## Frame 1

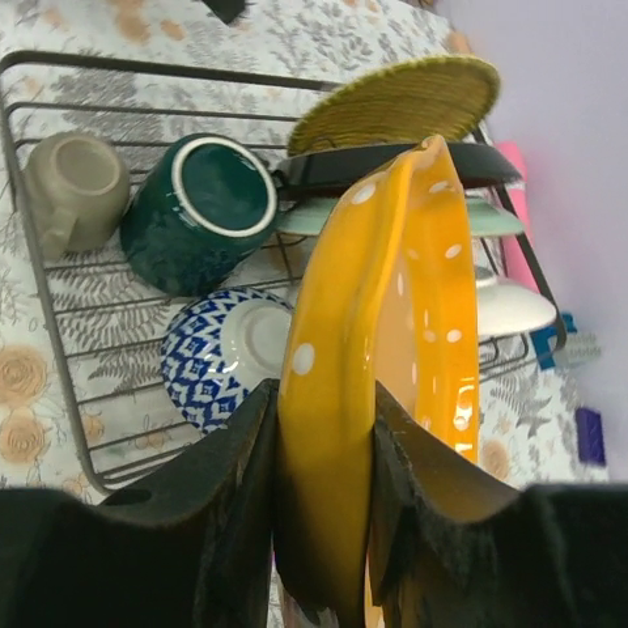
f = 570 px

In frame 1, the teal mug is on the left.
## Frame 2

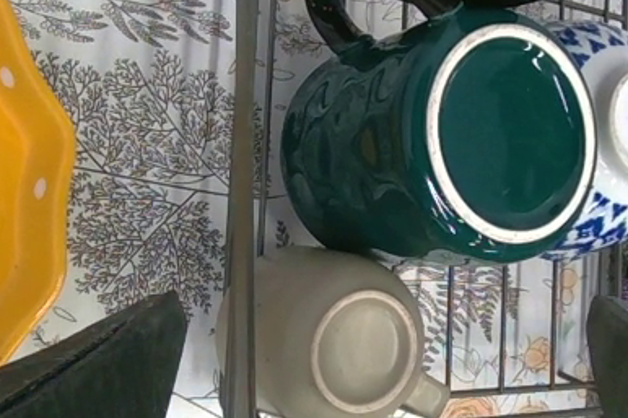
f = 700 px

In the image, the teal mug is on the right.
